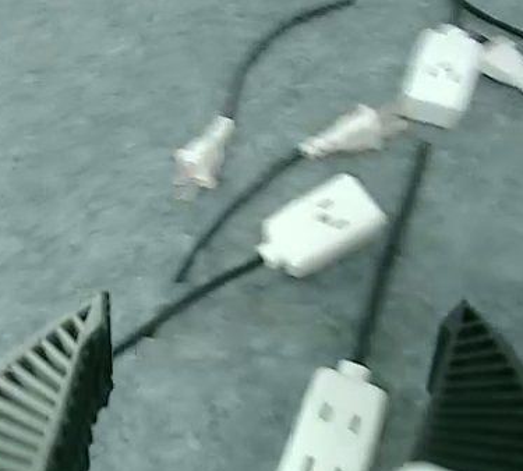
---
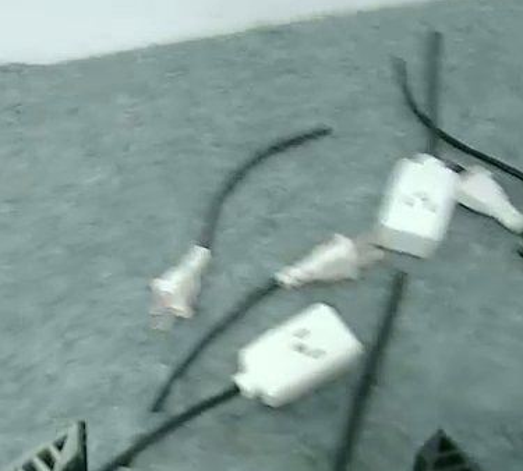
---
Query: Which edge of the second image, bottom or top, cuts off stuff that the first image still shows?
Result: bottom
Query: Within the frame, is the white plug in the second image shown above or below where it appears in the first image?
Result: below
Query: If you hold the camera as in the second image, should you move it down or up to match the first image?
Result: down
